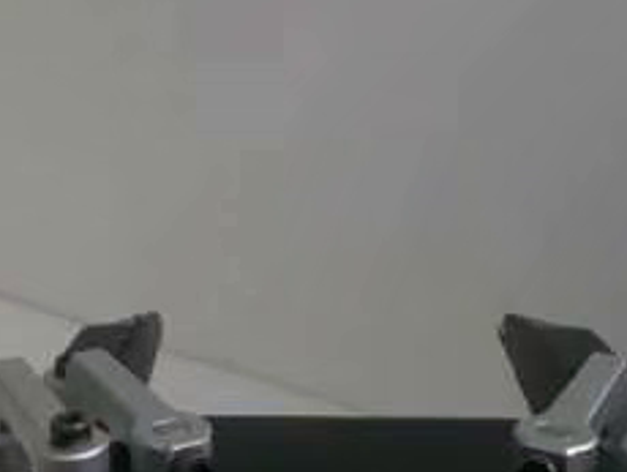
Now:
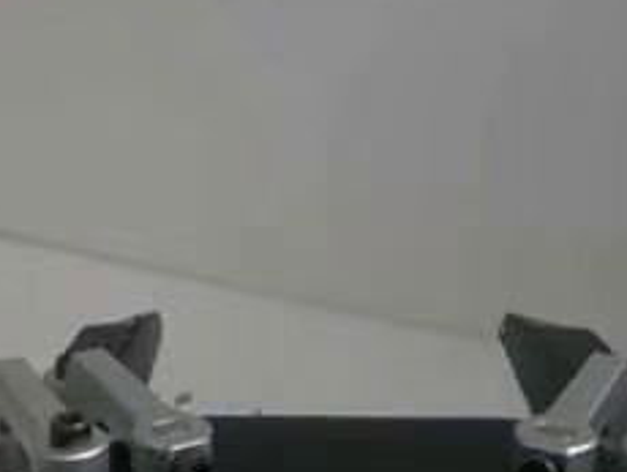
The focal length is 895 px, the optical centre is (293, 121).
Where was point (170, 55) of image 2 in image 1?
[84, 85]
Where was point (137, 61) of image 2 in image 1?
[50, 87]
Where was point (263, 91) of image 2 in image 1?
[175, 130]
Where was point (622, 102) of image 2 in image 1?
[535, 172]
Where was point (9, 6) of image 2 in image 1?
out of view
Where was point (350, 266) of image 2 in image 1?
[248, 318]
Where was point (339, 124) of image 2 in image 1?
[249, 170]
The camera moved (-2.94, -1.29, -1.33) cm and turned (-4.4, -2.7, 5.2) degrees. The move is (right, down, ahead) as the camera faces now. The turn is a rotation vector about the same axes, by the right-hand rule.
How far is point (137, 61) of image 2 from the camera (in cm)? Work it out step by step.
Same point in image 1: (50, 87)
Lens distortion: small
Without the rotation = (50, 87) rotated by (4.4, 2.7, -5.2) degrees = (88, 39)
Shift in x = 88 − 137 = -49 px
Pixels from centre = 88 − 293 = -205 px
Depth = (focal length × move right − pixels from centre × move ahead) / shift = (895 × (-2.94) − (-205) × (-1.33)) / (-49) = (-2631.3 − 272.65) / (-49) = -2903.95 / (-49) = 59.3 cm
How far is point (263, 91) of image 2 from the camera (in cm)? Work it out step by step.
Same point in image 1: (175, 130)
Lens distortion: small
Without the rotation = (175, 130) rotated by (4.4, 2.7, -5.2) degrees = (216, 70)
Shift in x = 216 − 263 = -47 px
Pixels from centre = 216 − 293 = -77 px
Depth = (focal length × move right − pixels from centre × move ahead) / shift = (895 × (-2.94) − (-77) × (-1.33)) / (-47) = (-2631.3 − 102.41) / (-47) = -2733.71 / (-47) = 58.2 cm
